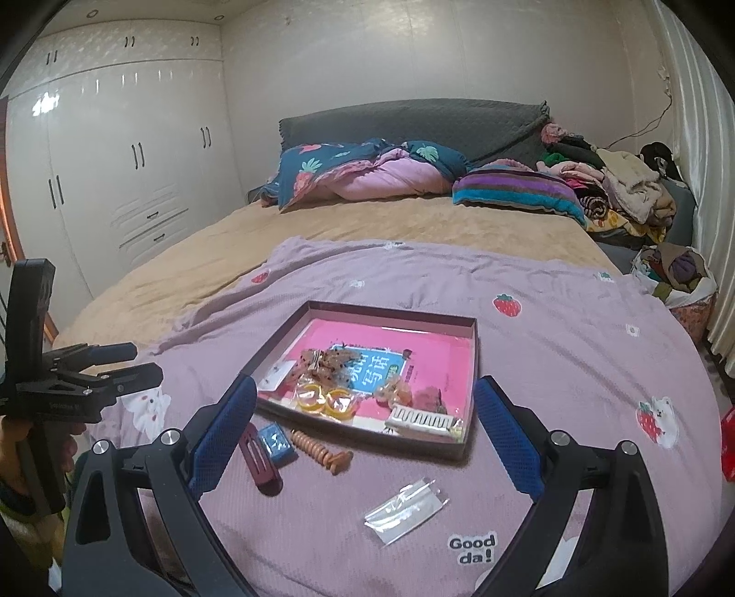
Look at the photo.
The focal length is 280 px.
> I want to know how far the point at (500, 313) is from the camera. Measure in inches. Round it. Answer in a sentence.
In camera coordinates, the point at (500, 313) has a depth of 19 in.
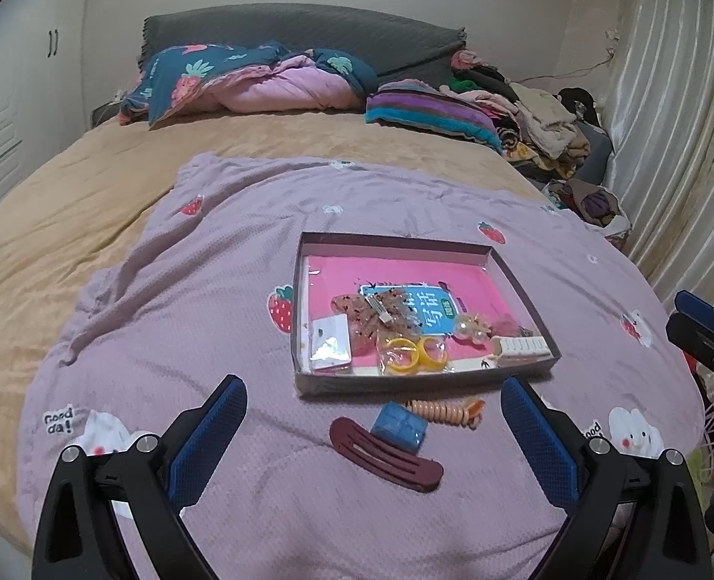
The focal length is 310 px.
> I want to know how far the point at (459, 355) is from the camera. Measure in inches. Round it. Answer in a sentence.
In camera coordinates, the point at (459, 355) has a depth of 14 in.
